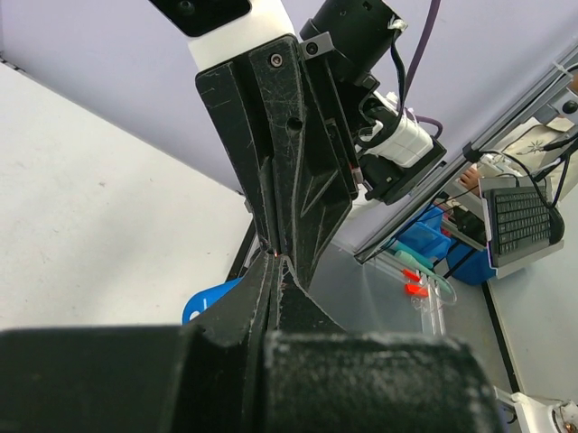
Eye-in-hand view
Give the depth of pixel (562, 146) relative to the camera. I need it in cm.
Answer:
56.3 centimetres
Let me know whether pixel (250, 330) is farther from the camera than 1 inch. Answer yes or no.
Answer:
yes
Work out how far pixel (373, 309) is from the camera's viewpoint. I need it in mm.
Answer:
892 millimetres
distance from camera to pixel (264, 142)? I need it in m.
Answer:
0.187 metres
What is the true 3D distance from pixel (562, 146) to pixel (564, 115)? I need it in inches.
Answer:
4.6 inches
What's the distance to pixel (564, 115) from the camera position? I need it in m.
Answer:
0.632 metres
